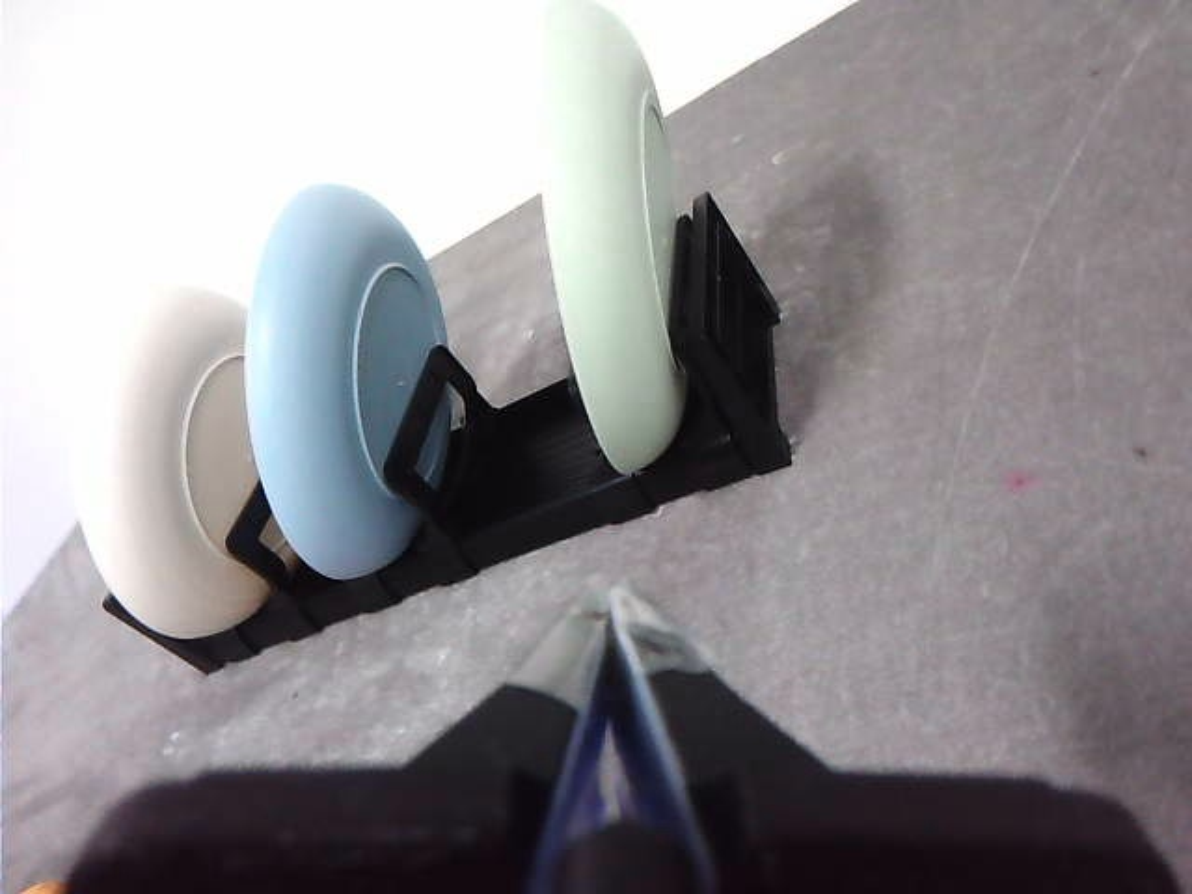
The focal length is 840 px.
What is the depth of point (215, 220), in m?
0.876
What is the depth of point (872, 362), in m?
0.375
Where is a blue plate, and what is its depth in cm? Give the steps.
Location: (345, 317)
Edge pixels: (312, 567), (366, 197)
Apparent size = sqrt((366 - 312)**2 + (567 - 197)**2) = 374 px
Actual size ~ 17.7 cm
Depth = focal length * actual size / apparent size = 840 * 17.7 / 374 = 39.8 cm
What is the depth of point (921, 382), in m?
0.350
